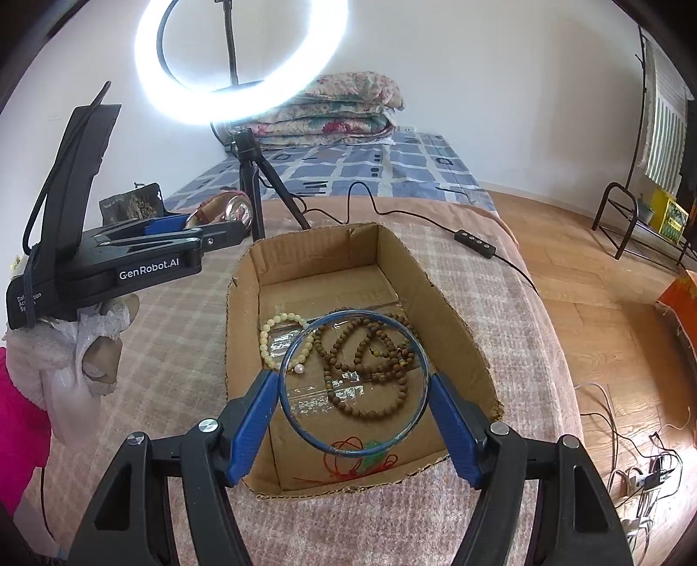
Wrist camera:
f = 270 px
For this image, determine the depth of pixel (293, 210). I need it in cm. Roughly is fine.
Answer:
The camera is 39 cm from pixel (293, 210).
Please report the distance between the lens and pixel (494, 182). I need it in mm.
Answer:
The camera is 1380 mm from pixel (494, 182).
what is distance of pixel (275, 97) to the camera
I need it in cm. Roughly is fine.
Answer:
It's 22 cm away.
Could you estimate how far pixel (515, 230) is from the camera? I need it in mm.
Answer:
1073 mm.
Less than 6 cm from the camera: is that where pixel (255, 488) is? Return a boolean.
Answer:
false
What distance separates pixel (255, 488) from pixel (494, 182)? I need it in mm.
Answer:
About 1801 mm, straight-line.
